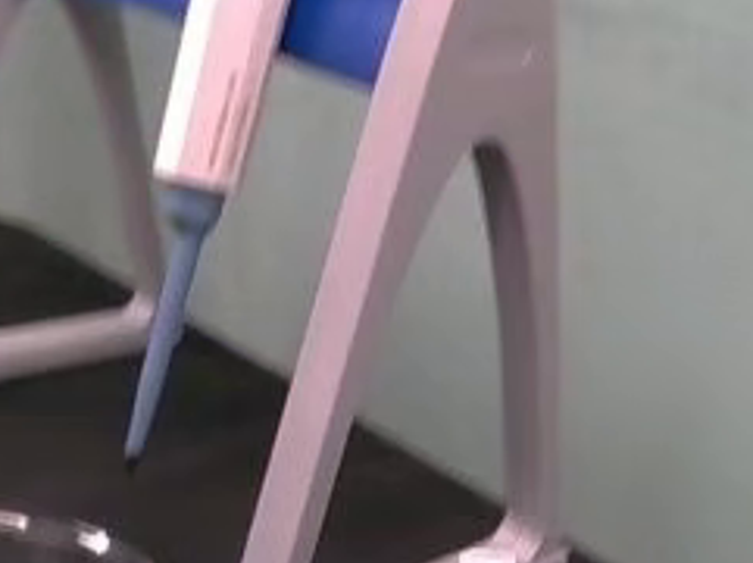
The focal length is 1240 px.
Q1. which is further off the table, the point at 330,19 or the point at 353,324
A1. point at 330,19

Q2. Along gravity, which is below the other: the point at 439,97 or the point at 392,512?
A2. point at 392,512

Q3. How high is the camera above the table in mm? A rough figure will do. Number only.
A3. 285

